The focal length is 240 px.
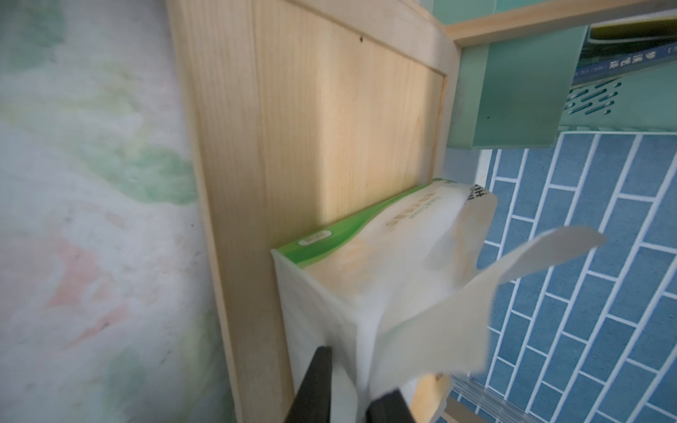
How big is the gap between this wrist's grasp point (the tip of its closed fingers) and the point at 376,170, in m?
0.093

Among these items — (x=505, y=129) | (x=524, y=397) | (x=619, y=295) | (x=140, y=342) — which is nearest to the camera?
(x=140, y=342)

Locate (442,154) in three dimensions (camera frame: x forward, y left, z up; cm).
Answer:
(20.2, -8.6, 5.1)

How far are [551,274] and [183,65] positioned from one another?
1.912ft

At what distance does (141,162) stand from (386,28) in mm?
116

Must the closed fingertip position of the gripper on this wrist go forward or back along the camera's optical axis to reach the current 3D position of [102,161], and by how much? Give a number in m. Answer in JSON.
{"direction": "back", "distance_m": 0.025}

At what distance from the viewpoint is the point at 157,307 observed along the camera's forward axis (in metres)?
0.089

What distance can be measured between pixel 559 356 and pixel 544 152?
371 millimetres

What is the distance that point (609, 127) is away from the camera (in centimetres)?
34.3

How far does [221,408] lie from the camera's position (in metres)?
0.118

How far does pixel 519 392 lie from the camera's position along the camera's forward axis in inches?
21.24

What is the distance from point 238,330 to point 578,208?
52.4cm

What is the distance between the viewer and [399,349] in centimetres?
7.6

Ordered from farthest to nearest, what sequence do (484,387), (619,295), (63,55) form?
(484,387), (619,295), (63,55)

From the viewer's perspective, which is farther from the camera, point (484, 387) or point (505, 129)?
point (484, 387)

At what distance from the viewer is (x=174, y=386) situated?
0.099 meters

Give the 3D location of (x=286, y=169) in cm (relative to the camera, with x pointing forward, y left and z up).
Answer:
(9.4, 2.2, 1.8)

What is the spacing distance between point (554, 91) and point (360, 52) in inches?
7.81

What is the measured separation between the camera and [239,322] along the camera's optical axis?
0.091 m

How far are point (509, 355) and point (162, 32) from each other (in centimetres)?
71.1

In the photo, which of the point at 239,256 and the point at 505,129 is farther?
the point at 505,129

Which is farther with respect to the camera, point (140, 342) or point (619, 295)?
point (619, 295)

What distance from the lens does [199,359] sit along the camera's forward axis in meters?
0.104

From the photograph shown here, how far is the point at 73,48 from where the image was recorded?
6.1 cm

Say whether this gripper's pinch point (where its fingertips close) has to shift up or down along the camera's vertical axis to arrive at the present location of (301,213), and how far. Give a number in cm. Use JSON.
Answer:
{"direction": "up", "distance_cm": 5.3}

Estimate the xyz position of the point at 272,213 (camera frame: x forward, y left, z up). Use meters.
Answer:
(0.092, 0.027, 0.002)

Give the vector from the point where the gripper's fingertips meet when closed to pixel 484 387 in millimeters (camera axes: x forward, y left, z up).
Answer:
(497, -354, -342)
